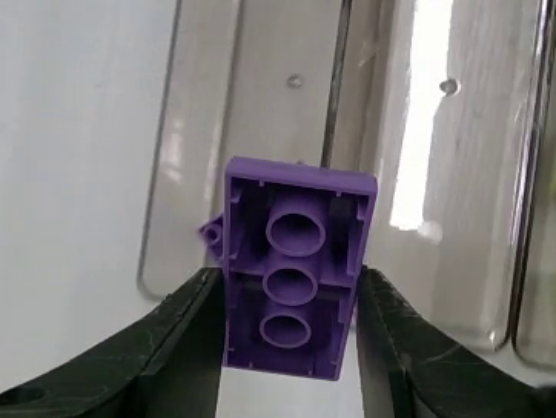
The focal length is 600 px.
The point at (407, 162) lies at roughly 28.9 cm from the camera.
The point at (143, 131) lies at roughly 33.9 cm from the camera.
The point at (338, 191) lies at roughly 12.2 cm from the camera.
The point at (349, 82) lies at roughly 30.2 cm from the camera.
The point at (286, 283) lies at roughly 14.1 cm from the camera.
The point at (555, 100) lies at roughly 26.9 cm from the camera.
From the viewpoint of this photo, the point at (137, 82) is 34.3 cm away.
